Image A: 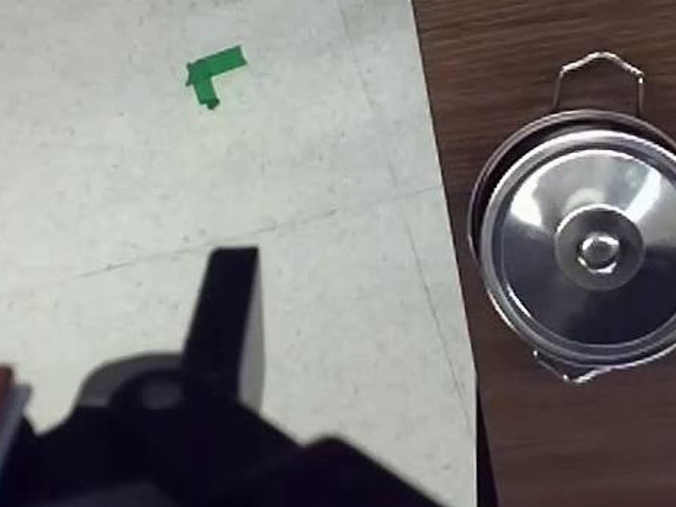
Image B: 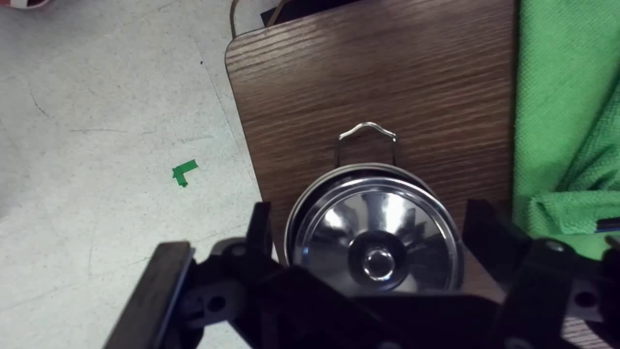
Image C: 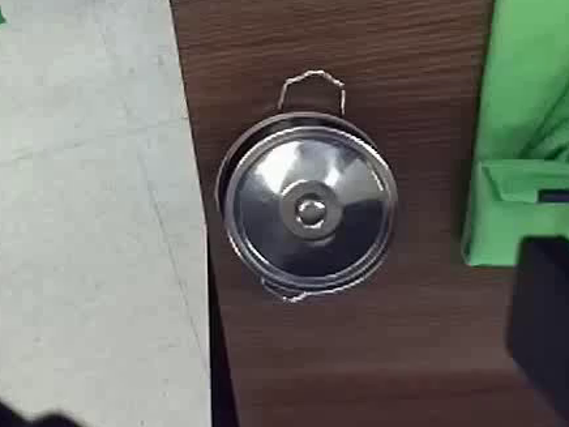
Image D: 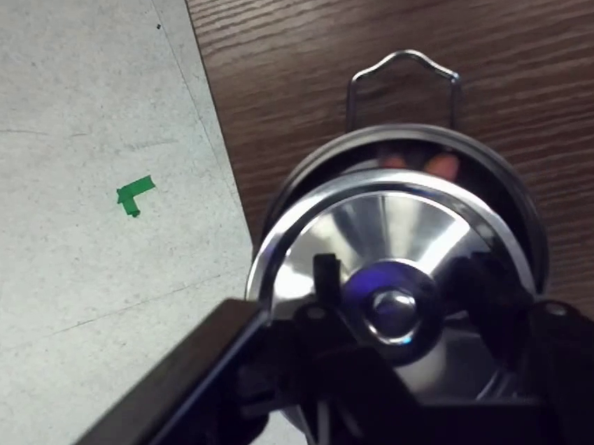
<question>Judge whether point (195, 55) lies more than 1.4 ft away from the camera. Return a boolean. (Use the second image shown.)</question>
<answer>true</answer>
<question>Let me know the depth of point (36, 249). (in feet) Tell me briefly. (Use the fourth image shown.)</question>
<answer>3.4 ft from the camera.</answer>
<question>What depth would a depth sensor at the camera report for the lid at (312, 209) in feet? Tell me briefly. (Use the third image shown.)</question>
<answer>Its depth is about 1.9 ft.</answer>
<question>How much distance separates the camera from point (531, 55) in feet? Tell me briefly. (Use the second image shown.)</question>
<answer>0.7 ft.</answer>
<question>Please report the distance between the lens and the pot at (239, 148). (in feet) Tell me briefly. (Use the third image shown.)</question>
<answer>1.9 ft.</answer>
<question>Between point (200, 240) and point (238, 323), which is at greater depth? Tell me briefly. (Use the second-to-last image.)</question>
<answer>That's point (200, 240).</answer>
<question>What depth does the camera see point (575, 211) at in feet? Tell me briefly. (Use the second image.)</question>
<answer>0.7 ft.</answer>
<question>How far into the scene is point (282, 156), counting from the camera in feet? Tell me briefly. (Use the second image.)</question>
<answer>Point (282, 156) sits about 0.8 ft away.</answer>
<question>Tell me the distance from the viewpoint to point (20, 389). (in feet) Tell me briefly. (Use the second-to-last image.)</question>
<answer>Somewhere near 5.0 ft.</answer>
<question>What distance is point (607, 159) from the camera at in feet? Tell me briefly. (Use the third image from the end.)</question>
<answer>Roughly 0.7 ft.</answer>
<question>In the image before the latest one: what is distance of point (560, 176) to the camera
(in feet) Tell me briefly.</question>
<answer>1.9 ft, roughly.</answer>
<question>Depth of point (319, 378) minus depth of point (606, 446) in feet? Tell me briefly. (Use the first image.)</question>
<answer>Point (319, 378) sits 2.8 ft further back.</answer>
